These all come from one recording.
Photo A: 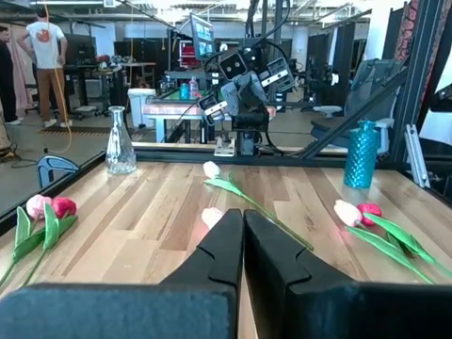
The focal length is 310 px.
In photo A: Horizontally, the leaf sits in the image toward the left.
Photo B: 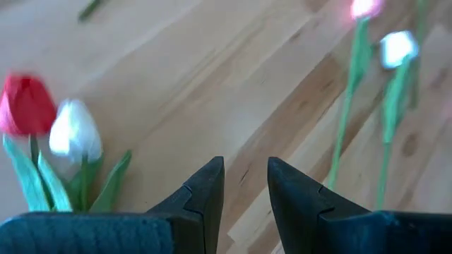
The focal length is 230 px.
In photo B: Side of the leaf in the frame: left.
